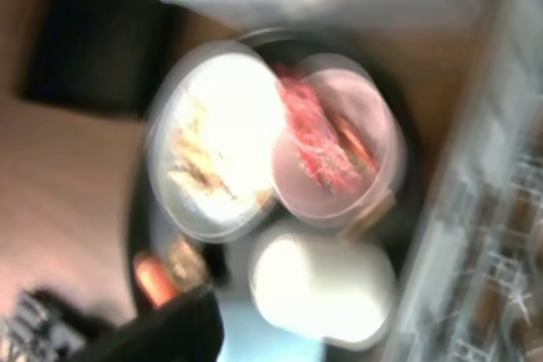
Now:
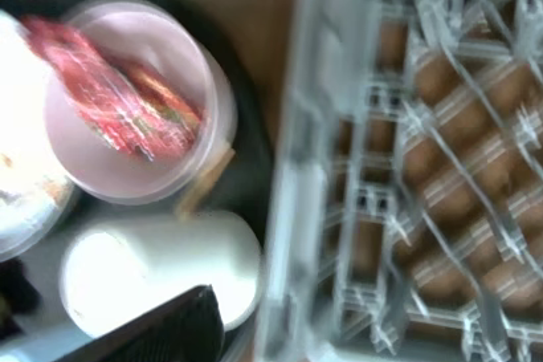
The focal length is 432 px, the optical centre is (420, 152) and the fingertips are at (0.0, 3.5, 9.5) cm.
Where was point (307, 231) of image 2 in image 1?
[440, 283]
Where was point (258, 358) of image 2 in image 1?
out of view
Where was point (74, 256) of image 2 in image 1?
[264, 254]
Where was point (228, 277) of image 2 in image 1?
[366, 304]
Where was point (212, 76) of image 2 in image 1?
[393, 138]
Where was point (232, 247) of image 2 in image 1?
[375, 279]
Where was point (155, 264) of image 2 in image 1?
[318, 275]
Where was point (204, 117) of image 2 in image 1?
[379, 168]
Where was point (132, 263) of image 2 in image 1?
[302, 270]
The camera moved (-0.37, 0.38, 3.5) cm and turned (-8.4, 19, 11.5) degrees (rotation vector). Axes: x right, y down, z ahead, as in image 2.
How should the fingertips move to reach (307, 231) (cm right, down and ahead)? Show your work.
Match in image 1: (440, 283)
Lens distortion: small
With the camera's turn undone = (440, 283) rotated by (8.4, -19, -11.5) degrees = (316, 227)
Parallax in x = 316 - 307 = 9 px, too small to triangulate
Depth by eye ≈ 23.0 cm
Right of the camera = (x - centre x) · depth / focal length = (307 - 420) · 23.0 / 432 = -6.0 cm
Down from the camera = (y - centre y) · depth / focal length = (231 - 152) · 23.0 / 432 = 4.2 cm
Offset = (right, down, depth) - fingertips = (-6.0, 4.2, 23.0) - (0.0, 3.5, 9.5) = (-6.0, 0.7, 13.5) cm
Between the fingers? no
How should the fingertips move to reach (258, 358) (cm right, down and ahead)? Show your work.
Match in image 1: out of view, so can't triangulate
Depth by eye ≈ 20.3 cm
Right of the camera = (x - centre x) · depth / focal length = (258 - 420) · 20.3 / 432 = -7.6 cm
Down from the camera = (y - centre y) · depth / focal length = (358 - 152) · 20.3 / 432 = 9.7 cm
Offset = (right, down, depth) - fingertips = (-7.6, 9.7, 20.3) - (0.0, 3.5, 9.5) = (-7.6, 6.2, 10.8) cm
Between the fingers? no
